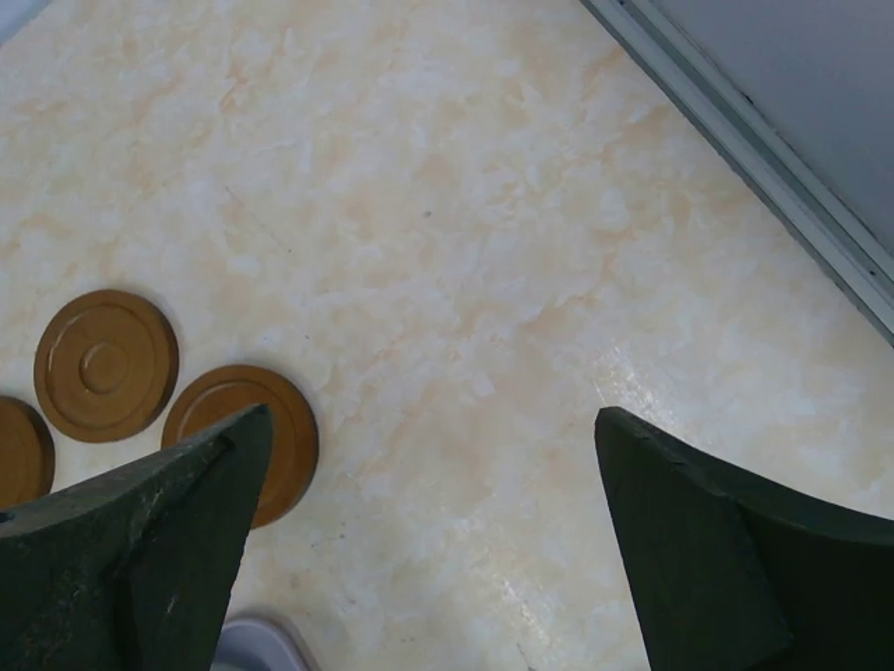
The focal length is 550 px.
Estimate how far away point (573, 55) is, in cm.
36.5
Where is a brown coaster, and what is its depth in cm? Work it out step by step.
Location: (106, 362)
Endpoints: (106, 290), (106, 441)
Span in the image = 441 - 290 = 151 px
True span ~ 10.7 cm
Depth = focal length * true span / span in the image = 550 * 10.7 / 151 = 39.0 cm
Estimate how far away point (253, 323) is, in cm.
37.9
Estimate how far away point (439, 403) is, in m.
0.35
